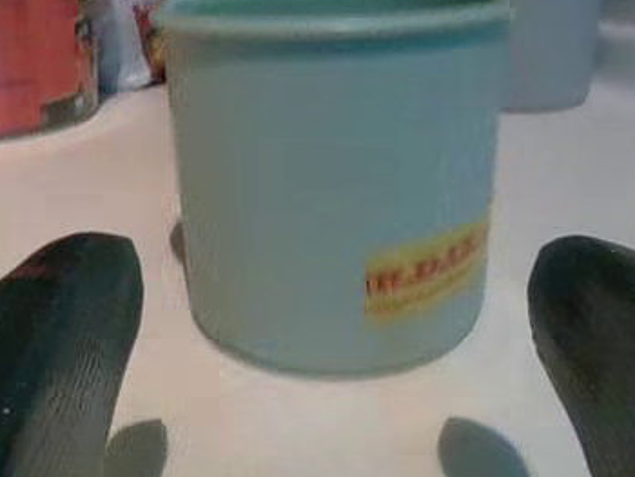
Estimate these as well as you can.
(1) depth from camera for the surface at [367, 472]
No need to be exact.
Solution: It's about 14 centimetres away.
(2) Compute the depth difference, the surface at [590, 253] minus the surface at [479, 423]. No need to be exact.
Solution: That's about -6 centimetres.
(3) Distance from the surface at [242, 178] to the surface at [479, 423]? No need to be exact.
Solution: About 7 centimetres.
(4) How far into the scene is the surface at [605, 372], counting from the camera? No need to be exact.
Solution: Estimated at 9 centimetres.
